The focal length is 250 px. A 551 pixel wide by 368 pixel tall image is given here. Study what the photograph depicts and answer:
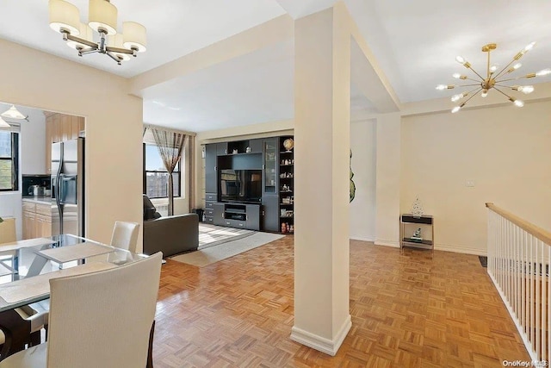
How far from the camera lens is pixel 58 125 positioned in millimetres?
4367

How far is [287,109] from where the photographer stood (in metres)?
5.10

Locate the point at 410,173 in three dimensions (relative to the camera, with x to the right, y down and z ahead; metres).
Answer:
(2.61, -0.20, 4.81)

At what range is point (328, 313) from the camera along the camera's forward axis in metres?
1.80

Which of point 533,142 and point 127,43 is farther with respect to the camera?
point 533,142

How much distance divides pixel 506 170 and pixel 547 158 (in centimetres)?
50

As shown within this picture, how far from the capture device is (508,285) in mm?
2555

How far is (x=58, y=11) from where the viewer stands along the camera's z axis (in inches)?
61.1

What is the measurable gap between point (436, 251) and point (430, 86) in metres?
2.84

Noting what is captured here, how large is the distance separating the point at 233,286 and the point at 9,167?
197 inches

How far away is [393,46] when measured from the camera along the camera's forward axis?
2.66 m

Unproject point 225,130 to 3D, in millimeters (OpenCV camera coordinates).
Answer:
(-1383, -1491, 6930)

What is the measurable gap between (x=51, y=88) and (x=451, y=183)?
605 centimetres

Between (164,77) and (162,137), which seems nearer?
(164,77)

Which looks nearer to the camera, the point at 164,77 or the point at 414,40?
the point at 414,40

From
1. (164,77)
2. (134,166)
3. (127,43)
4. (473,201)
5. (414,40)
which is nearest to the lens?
(127,43)

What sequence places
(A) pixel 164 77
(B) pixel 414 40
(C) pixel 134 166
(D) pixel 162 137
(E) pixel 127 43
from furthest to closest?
(D) pixel 162 137
(C) pixel 134 166
(A) pixel 164 77
(B) pixel 414 40
(E) pixel 127 43

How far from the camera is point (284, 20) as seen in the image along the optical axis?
7.04ft

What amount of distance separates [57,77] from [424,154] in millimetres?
5669

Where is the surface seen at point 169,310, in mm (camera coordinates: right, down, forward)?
(-1032, 1229, 2408)

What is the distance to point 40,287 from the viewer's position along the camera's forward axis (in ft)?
3.97

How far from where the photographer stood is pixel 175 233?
4.05m

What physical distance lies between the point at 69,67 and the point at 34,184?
10.6 feet
